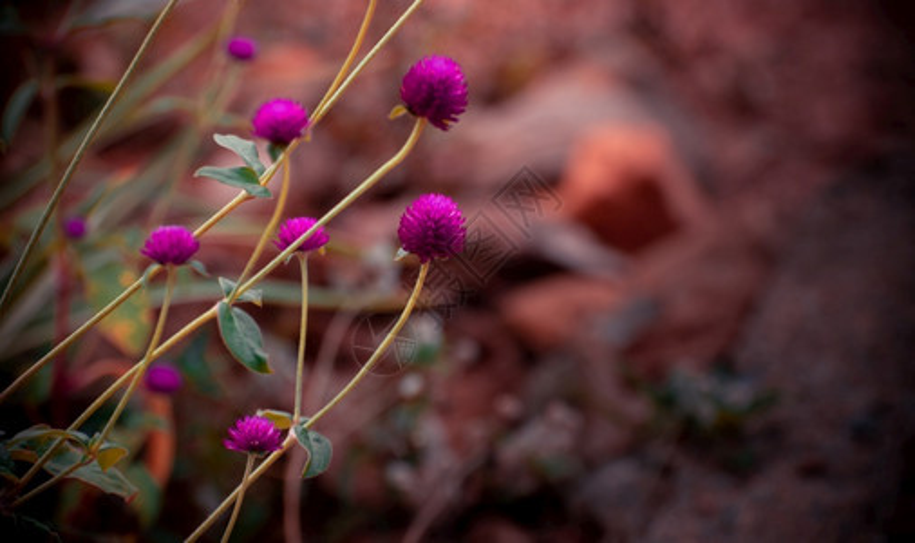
Next, the distance between the globe amaranth flower at pixel (434,91) and the thin stem at pixel (340,205). Measure in centimeters. Just the number.
Answer:
4.6
In the actual world, the surface at (454,87) is how far from the surface at (427,243), in centimeters? Just the number.
Answer:
4.9
Say the depth of the globe amaranth flower at pixel (434,91). Measure in centimeters. Just the number.
Answer:
26.7
How much distance separates the camera from the thin stem at pixel (340,205), in centimeters? Just the number.
Answer:
26.2
what is distance of the surface at (420,95) to the camera
Measure in centimeters. Just the number.
Answer:
26.7
